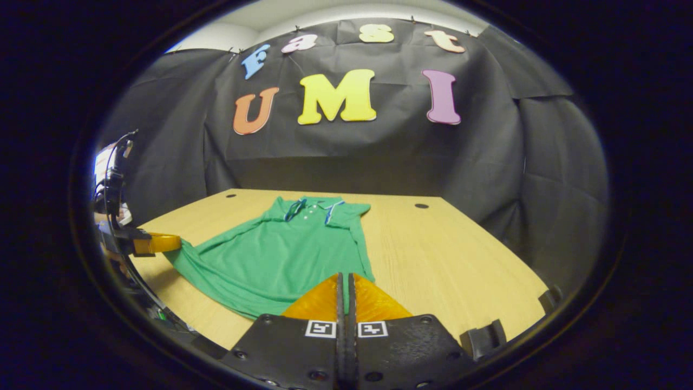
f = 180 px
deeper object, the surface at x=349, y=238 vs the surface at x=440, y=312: the surface at x=349, y=238
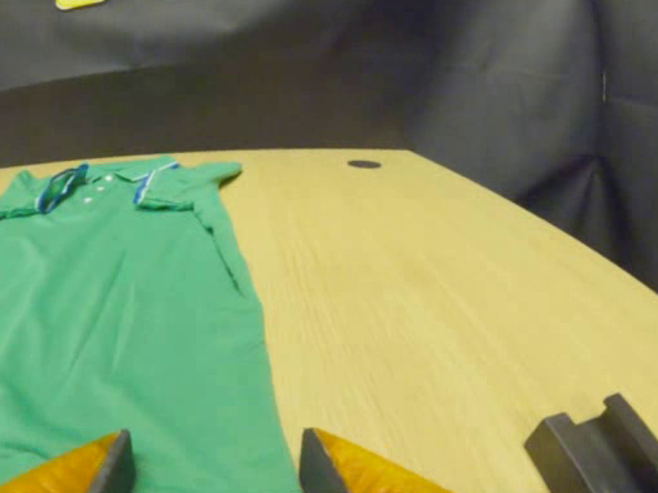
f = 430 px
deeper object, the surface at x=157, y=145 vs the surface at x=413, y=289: the surface at x=157, y=145
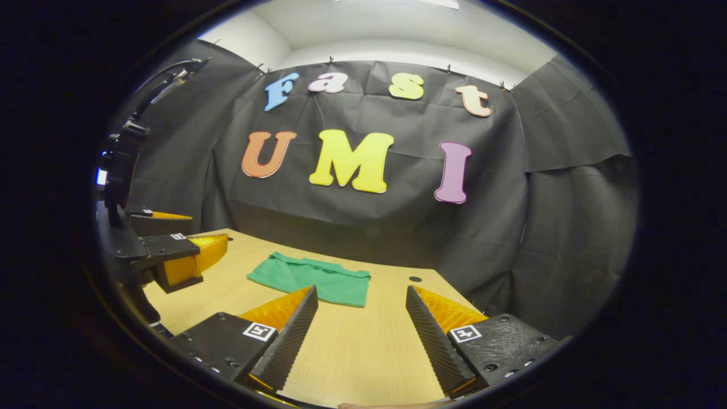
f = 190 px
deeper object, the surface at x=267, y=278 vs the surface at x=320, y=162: the surface at x=320, y=162
